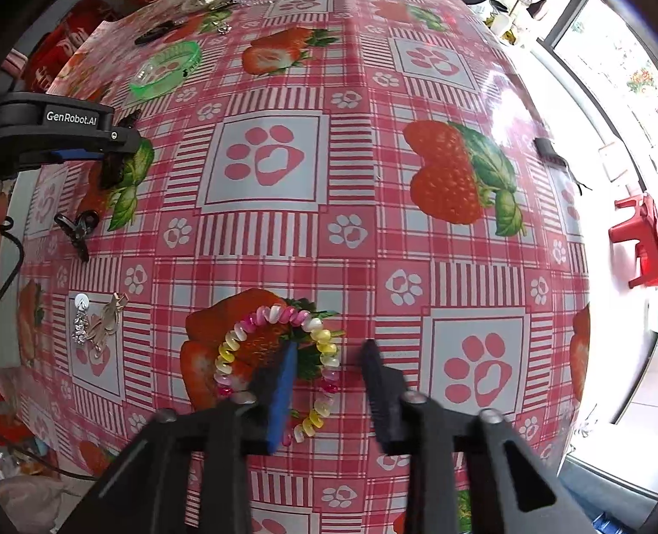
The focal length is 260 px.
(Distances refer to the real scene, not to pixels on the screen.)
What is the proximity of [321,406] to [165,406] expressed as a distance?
9.3 centimetres

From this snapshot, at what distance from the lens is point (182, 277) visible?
0.130 metres

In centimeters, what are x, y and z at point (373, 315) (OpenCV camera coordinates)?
(2.2, 2.4, 12.6)

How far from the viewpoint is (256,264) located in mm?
130

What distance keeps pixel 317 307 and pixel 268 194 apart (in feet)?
0.216

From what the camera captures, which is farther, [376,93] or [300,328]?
[376,93]

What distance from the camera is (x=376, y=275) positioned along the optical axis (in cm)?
13.0

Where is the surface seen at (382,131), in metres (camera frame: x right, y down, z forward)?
(0.033, -0.084, 0.146)

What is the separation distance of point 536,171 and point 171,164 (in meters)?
0.265

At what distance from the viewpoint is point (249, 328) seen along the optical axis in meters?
0.118

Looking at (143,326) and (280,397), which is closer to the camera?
(280,397)

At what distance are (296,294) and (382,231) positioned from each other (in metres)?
0.054

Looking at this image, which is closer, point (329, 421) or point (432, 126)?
point (329, 421)

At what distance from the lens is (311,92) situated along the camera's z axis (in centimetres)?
15.3

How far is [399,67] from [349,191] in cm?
13.0

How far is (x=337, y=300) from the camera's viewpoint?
12.8cm

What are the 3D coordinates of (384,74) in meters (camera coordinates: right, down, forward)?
(0.042, -0.147, 0.157)

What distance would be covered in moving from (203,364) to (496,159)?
22.4 centimetres

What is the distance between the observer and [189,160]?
0.471ft

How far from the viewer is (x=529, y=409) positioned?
115 mm

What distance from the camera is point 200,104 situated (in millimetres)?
154
